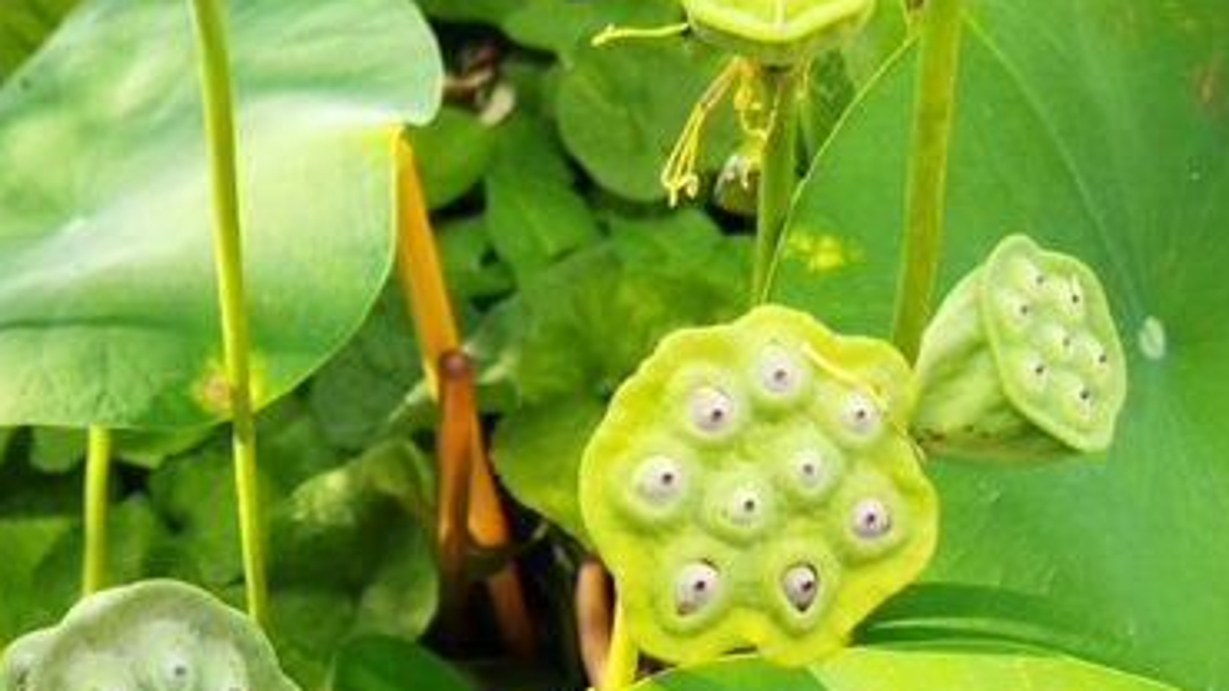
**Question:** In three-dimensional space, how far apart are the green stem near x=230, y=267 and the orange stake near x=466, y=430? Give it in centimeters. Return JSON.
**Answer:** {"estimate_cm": 30.0}

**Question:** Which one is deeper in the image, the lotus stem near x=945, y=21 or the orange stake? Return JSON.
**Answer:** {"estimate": "orange stake"}

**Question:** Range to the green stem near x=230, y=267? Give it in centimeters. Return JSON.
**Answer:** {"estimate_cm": 86.4}

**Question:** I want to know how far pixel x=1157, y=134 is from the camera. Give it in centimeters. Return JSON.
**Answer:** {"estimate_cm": 96.5}

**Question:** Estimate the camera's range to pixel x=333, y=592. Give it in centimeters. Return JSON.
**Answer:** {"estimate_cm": 124.0}

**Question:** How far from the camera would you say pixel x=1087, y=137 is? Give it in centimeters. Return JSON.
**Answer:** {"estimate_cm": 95.4}

